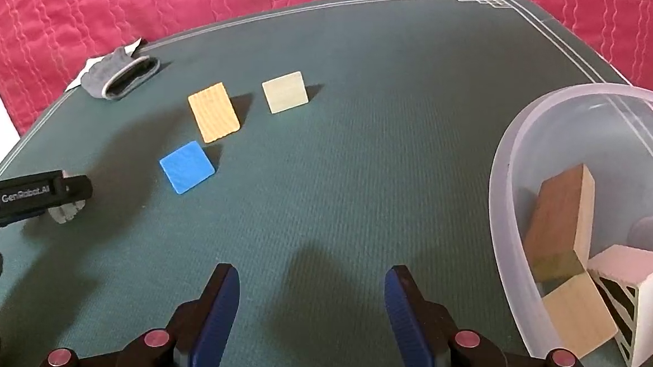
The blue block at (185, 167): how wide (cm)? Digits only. 2.9
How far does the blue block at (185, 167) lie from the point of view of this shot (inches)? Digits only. 8.5
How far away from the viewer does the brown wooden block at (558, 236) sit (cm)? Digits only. 10.6
